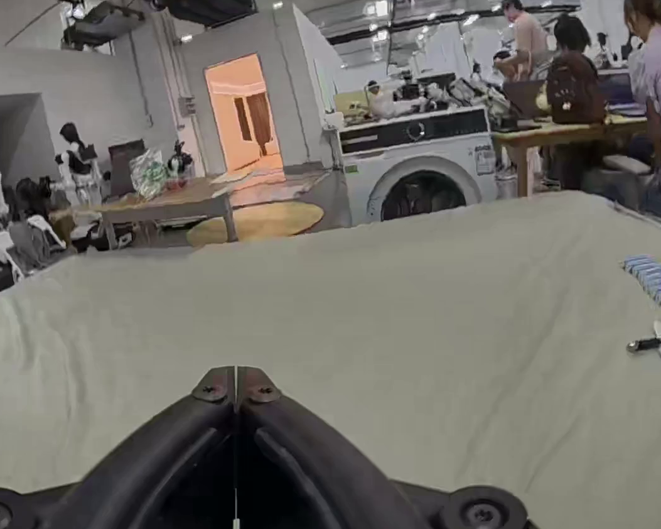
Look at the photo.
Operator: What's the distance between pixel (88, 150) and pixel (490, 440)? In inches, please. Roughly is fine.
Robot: 161
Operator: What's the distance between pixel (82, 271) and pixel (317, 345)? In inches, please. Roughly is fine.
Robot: 39
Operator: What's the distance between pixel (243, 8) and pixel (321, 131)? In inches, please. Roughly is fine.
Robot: 102
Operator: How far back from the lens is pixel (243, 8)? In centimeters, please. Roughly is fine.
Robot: 492
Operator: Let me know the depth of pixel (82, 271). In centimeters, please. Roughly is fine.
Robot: 104
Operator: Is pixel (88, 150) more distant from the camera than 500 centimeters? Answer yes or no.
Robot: No
